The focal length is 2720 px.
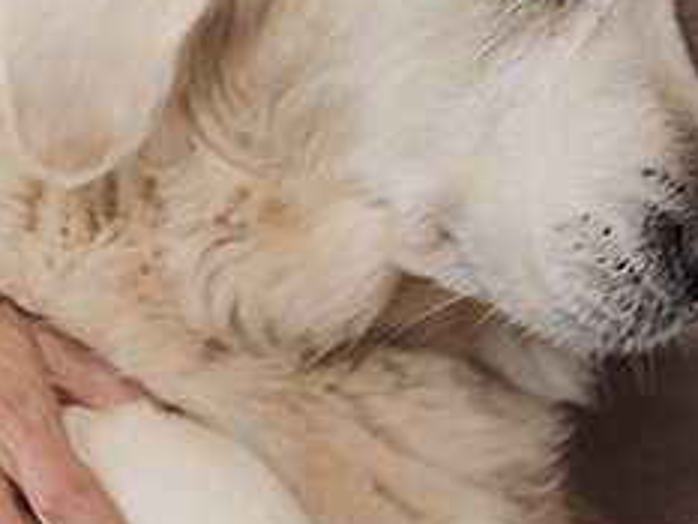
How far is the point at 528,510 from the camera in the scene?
1.47 meters

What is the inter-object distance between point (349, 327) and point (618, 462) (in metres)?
0.31

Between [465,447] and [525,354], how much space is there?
0.08 m

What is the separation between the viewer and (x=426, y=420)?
1433 millimetres

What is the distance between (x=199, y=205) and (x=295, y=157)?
2.1 inches

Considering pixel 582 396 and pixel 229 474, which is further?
pixel 582 396

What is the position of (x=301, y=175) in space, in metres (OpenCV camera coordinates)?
(-0.02, -0.04, 1.38)

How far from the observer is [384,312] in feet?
4.65

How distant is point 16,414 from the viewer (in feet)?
4.27

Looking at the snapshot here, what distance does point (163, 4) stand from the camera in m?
1.27

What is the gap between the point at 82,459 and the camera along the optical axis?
51.0 inches

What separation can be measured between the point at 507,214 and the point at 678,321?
0.33 ft

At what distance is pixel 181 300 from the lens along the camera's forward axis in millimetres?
1366

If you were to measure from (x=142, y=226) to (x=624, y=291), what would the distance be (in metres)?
0.24

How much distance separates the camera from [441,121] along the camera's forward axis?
1.33 metres

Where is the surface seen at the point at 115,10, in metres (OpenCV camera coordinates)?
(-0.11, -0.12, 1.27)

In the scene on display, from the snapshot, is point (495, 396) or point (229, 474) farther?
point (495, 396)

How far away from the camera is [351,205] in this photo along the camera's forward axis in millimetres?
1372

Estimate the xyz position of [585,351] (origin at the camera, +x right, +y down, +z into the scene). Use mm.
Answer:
(121, 46, 1402)

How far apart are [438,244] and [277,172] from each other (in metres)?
0.09
